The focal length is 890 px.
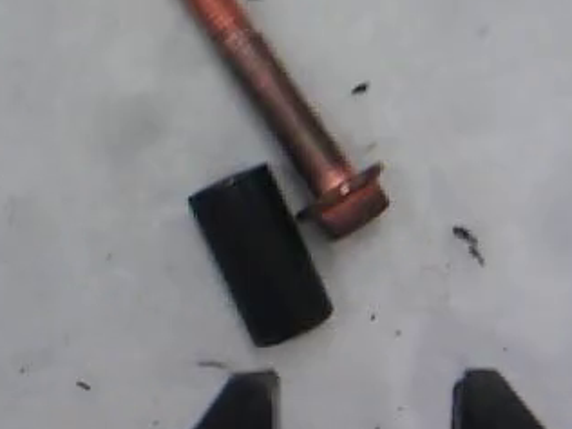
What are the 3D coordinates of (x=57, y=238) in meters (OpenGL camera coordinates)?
(-0.048, -0.005, -0.194)

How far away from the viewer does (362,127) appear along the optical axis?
0.193 metres

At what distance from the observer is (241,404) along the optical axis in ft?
0.321

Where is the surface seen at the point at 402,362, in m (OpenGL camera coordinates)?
(0.026, -0.033, -0.198)

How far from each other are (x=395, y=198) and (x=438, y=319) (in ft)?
0.095

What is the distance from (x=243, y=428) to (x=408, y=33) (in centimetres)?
12.0

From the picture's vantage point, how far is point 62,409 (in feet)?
0.650

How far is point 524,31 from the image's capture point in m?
0.193

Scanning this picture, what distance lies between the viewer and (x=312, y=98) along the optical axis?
0.193 m

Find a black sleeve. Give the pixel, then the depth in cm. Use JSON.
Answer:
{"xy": [261, 254], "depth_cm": 18.0}

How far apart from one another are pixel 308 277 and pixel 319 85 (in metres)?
0.042

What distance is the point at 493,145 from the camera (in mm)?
194

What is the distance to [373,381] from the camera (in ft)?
0.652

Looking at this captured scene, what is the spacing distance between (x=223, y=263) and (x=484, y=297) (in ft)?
0.195

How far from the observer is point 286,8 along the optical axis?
0.191 m
